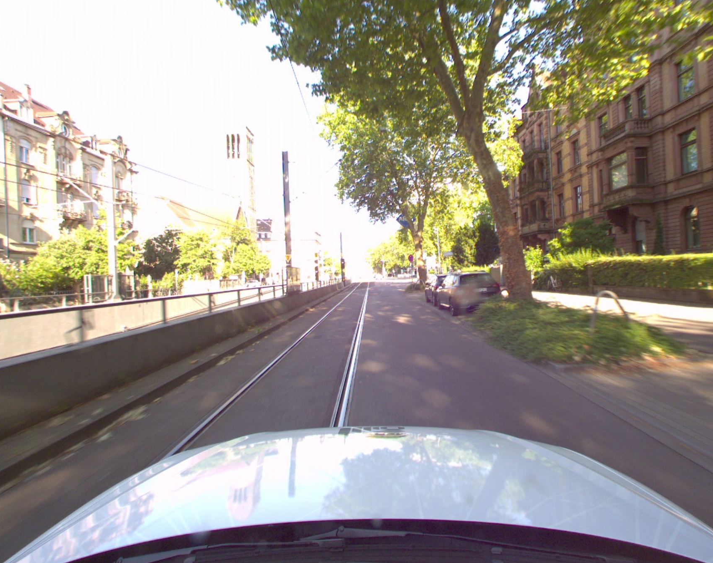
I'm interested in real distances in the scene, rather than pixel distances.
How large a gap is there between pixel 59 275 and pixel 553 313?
3665cm

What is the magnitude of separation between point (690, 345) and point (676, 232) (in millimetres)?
18433

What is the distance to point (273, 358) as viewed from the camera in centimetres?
759

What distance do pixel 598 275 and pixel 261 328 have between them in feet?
49.5

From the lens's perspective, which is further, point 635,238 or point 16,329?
point 635,238

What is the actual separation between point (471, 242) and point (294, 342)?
36.5m

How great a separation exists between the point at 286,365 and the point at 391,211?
3270cm

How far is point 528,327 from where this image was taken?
761 cm

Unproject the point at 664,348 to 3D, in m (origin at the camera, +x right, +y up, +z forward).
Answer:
(4.80, -1.03, 6.21)

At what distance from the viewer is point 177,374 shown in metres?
6.06

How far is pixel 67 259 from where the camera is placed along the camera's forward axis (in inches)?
1296

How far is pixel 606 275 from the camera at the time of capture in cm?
1712

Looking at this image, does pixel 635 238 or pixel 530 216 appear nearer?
pixel 635 238

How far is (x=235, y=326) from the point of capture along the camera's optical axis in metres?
10.2

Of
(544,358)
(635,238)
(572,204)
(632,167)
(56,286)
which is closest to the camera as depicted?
(544,358)

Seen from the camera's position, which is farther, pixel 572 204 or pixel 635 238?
pixel 572 204

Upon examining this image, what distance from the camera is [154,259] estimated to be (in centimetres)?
6979

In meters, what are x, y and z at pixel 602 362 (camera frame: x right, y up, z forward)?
(3.61, -1.17, 5.89)

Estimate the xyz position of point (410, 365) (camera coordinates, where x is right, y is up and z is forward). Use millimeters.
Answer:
(877, -1341, 6562)

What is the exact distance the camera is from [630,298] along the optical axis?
14416mm

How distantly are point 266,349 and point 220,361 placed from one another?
3.98 ft

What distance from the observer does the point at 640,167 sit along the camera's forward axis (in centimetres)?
2550

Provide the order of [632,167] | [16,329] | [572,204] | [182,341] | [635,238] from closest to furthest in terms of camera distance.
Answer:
[182,341], [16,329], [632,167], [635,238], [572,204]
